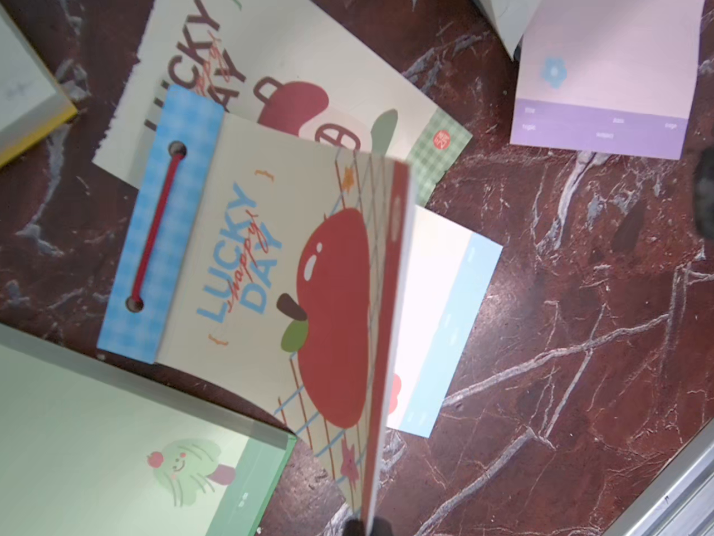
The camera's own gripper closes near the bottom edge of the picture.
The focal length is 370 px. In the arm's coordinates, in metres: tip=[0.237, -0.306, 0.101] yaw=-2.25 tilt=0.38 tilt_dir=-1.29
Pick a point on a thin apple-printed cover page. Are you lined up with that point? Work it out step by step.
Thin apple-printed cover page: pixel (253, 48)
Spot straight below the gripper: (325, 405)
Gap right in the picture ≈ -0.025 m
Gap up in the picture ≈ 0.141 m
Picture right, in the arm's axes = (cos(yaw), sin(yaw)) = (cos(-2.25), sin(-2.25)) = (-0.628, -0.778)
Picture up, in the arm's axes = (-sin(yaw), cos(yaw)) = (0.778, -0.628)
Move = gap right * picture right + gap up * picture up = -0.025 * (-0.628, -0.778) + 0.141 * (0.778, -0.628) = (0.125, -0.069) m
Target = tip + move = (0.237, -0.306) + (0.125, -0.069) = (0.362, -0.375) m
Length of the move = sqrt(0.125^2 + (-0.069)^2) = 0.143 m
Lined up (within 0.02 m)? 0.143 >= 0.02, so no
